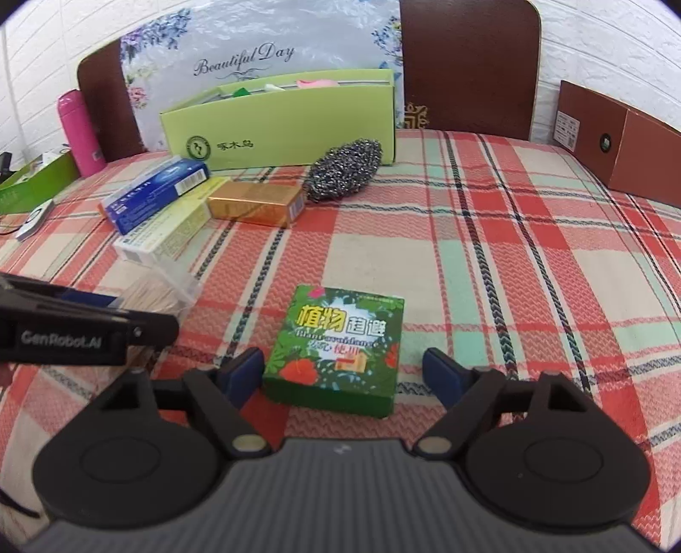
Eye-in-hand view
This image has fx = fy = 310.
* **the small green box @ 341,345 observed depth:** 15 centimeters
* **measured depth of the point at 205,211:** 27 centimeters
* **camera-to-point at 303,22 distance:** 34 centimeters
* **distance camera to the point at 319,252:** 23 centimeters
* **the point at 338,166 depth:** 26 centimeters
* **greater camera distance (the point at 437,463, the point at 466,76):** The point at 466,76
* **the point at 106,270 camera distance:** 23 centimeters
